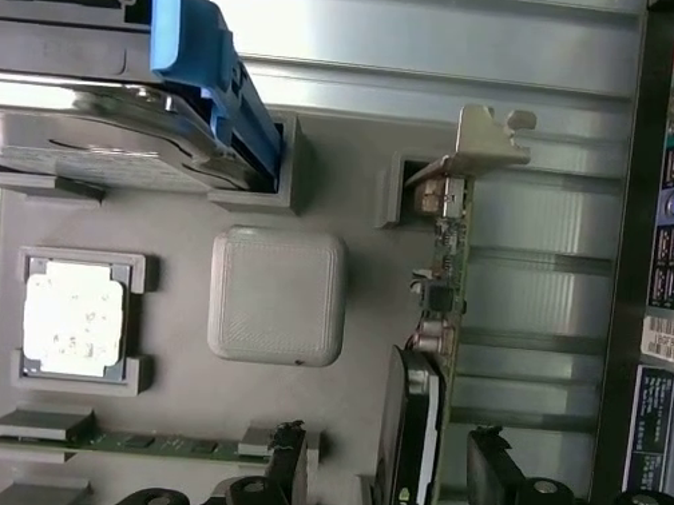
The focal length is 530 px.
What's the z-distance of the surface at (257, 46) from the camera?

Around 0.258 m.

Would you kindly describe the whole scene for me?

Several computer parts sit in grey holders on a flat grey board, including a square chip with a bright metal top, a long green circuit board and an upright card with a metal bracket. A shiny metal part with a blue piece attached is at the upper left, and a rounded grey block is near the middle. Ridged silvery metal lies to the right, and black gripper parts show along the bottom edge.

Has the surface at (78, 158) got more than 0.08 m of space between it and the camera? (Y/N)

Y.

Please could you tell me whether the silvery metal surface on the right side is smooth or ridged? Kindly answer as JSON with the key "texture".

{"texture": "ridged"}

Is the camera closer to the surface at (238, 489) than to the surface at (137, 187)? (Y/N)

Y.

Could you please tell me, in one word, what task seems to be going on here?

Sorting

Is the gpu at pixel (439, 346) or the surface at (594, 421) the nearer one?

The gpu at pixel (439, 346).

